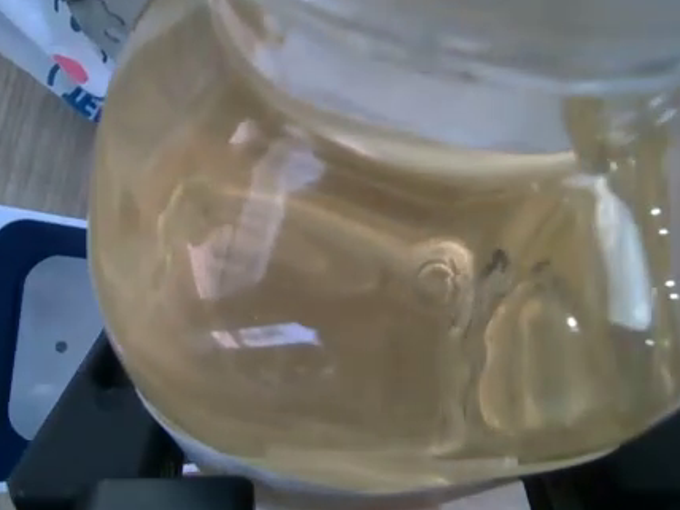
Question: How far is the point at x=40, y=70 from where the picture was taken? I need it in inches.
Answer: 8.1 in

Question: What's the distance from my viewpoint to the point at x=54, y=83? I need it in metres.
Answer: 0.209 m

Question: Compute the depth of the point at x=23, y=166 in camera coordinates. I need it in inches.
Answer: 8.8 in

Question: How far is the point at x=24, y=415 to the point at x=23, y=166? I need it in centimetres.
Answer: 12.3 cm

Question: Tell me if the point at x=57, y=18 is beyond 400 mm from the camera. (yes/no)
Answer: No

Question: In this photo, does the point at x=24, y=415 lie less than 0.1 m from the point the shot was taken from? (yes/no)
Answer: No

